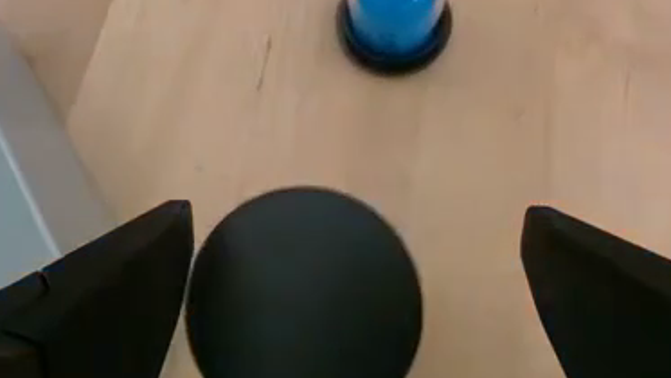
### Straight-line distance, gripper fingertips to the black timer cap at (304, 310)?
Around 0.018 m

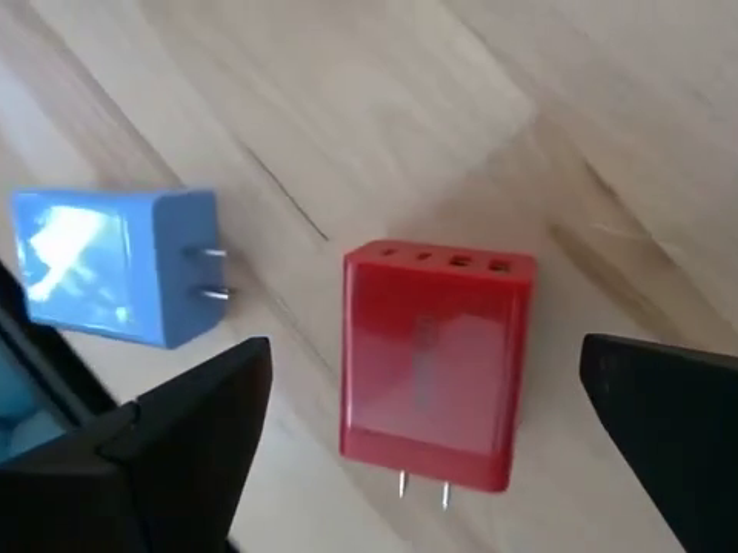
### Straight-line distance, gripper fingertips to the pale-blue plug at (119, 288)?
Around 0.096 m

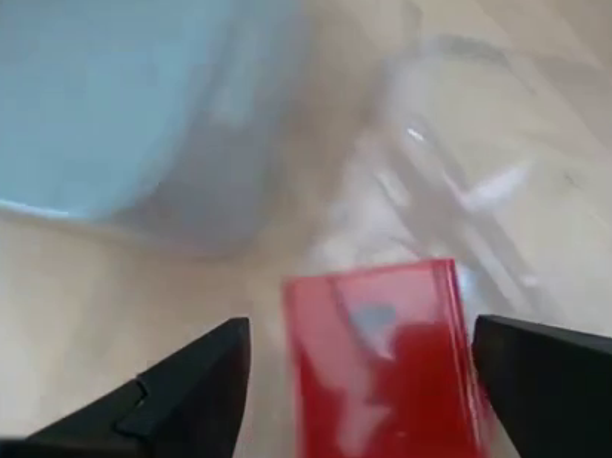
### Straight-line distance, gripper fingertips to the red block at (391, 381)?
Around 0.019 m

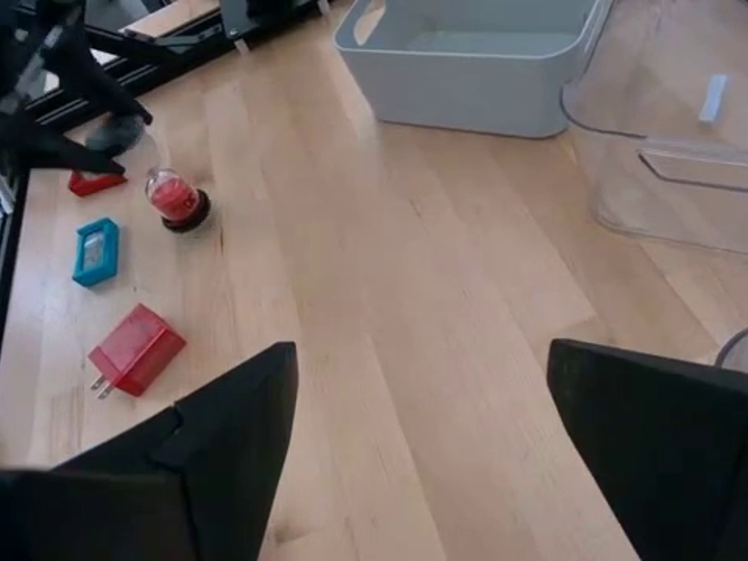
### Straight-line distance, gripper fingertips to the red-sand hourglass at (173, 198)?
Around 0.374 m

